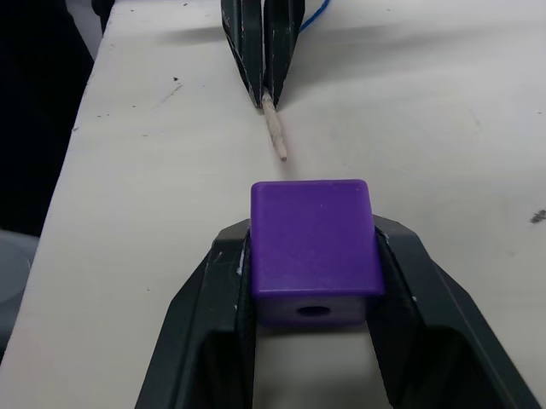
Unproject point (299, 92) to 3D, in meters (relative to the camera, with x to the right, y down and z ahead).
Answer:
(0.012, -0.051, 0.154)

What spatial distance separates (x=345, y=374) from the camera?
82 millimetres

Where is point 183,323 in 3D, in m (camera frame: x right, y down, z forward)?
(-0.016, 0.022, 0.060)

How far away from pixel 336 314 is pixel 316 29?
16.2 cm

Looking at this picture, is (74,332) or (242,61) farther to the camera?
(242,61)

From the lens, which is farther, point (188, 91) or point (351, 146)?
point (188, 91)

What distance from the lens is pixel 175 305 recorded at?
2.51 inches

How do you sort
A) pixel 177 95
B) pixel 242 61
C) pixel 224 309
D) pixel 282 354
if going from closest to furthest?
pixel 224 309, pixel 282 354, pixel 242 61, pixel 177 95

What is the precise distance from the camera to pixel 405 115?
143 millimetres

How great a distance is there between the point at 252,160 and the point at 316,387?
80 millimetres

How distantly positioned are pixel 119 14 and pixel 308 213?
0.713ft

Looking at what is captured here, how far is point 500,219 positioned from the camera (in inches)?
4.32

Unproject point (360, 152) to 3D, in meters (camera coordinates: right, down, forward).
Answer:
(0.034, -0.020, 0.130)

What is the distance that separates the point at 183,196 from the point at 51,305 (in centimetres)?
5.2

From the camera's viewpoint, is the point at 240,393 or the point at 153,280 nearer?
the point at 240,393

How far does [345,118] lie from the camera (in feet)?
0.47

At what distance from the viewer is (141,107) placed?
0.15 meters

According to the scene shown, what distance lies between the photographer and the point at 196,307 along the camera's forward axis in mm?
61

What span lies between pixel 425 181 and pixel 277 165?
54 mm

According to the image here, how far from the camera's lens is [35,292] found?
10.1 cm

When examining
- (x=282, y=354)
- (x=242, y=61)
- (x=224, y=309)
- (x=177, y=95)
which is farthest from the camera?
(x=177, y=95)

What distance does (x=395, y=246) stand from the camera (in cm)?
7.1
